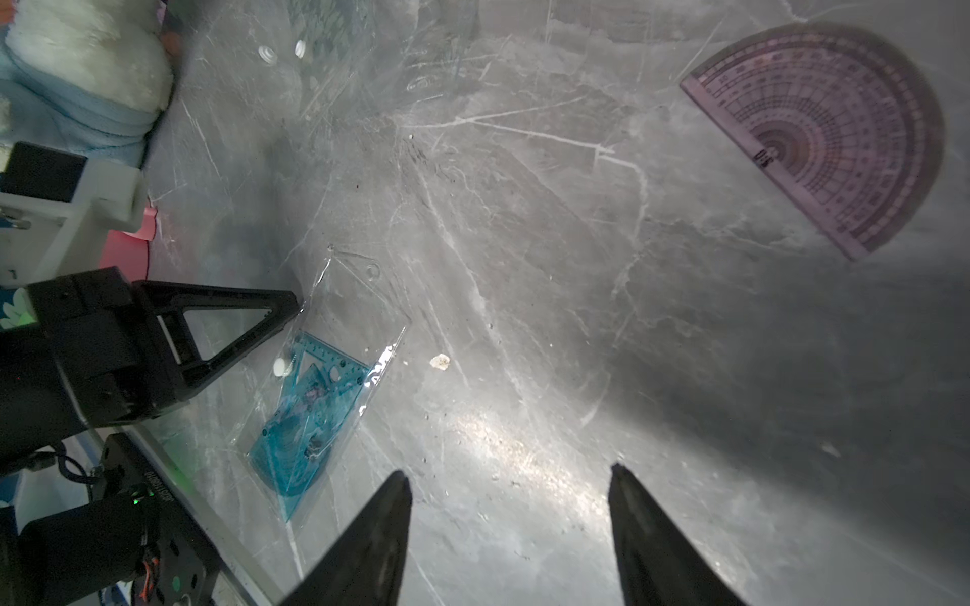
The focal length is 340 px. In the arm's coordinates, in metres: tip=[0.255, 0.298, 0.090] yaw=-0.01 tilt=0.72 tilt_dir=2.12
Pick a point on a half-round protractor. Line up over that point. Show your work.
Half-round protractor: pixel (824, 137)
Going straight down, the gripper lands at: (569, 427)
Offset right in the image ≈ 0.105 m
Offset up in the image ≈ 0.115 m
Image right, in the arm's axes = (cos(yaw), sin(yaw)) = (cos(-0.01), sin(-0.01)) = (1.000, -0.010)
Image up, in the arm's axes = (-sin(yaw), cos(yaw)) = (0.010, 1.000)
Move = offset right × image right + offset up × image up = 0.105 × (1.000, -0.010) + 0.115 × (0.010, 1.000) = (0.106, 0.114) m
New position = tip + move = (0.255, 0.298) + (0.106, 0.114) = (0.361, 0.412) m
Length of the move = √(0.106² + 0.114²) = 0.156 m
Lined up to begin with (within 0.02 m)? 0.156 ≥ 0.02, so no
